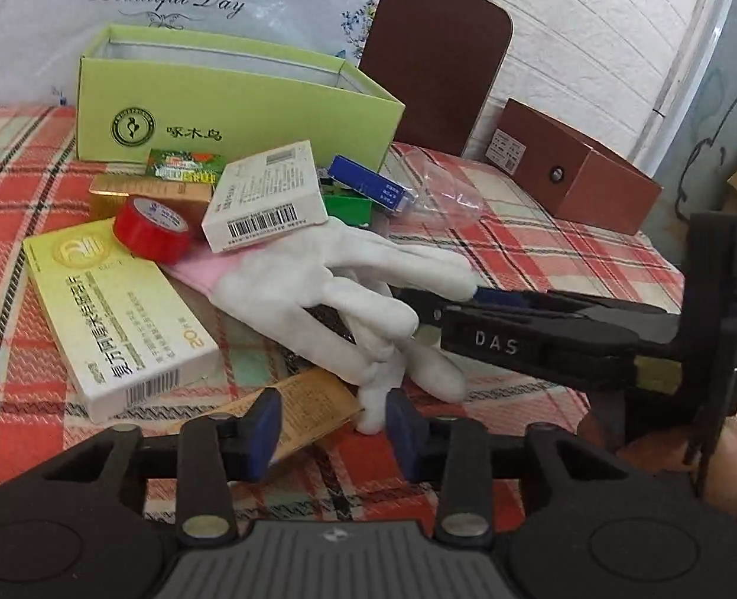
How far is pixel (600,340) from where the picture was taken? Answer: Approximately 5.9 inches.
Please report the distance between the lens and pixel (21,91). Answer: Approximately 13.1 inches.
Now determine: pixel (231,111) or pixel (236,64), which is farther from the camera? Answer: Pixel (236,64).
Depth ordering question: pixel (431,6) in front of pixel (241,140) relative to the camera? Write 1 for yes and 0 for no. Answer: 0
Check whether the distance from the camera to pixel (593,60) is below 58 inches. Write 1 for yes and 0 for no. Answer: 1
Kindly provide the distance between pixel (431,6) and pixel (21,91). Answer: Approximately 19.8 inches.
